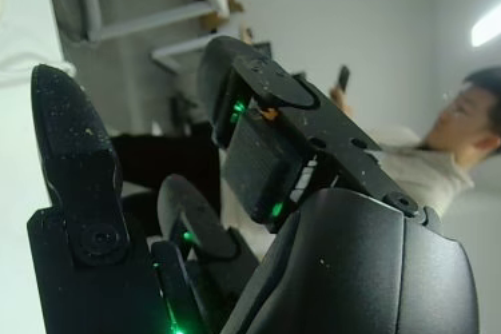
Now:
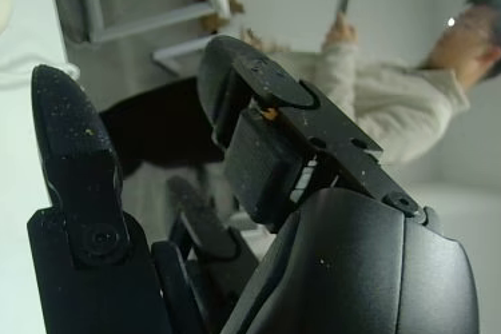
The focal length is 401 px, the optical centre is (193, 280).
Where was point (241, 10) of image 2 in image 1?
[240, 9]
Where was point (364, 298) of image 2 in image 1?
on the gripper
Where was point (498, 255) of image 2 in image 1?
[496, 256]
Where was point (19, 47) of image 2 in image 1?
[14, 45]
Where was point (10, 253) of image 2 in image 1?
[4, 251]
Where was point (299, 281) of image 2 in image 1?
on the gripper
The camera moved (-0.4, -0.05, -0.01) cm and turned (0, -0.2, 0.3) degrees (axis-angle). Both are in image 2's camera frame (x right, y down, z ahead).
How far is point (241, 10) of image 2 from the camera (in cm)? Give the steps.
Match in image 1: (240, 9)
Lens distortion: small
Corrected for the turn = (240, 9) rotated by (0, 0.2, -0.3) degrees = (240, 9)
Parallax in x = 240 − 241 = -1 px, too small to triangulate
Depth by eye ≈ 272.2 cm
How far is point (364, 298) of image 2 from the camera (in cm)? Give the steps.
Match in image 1: it moves with the camera, so can't triangulate
Depth by eye ≈ 6.4 cm
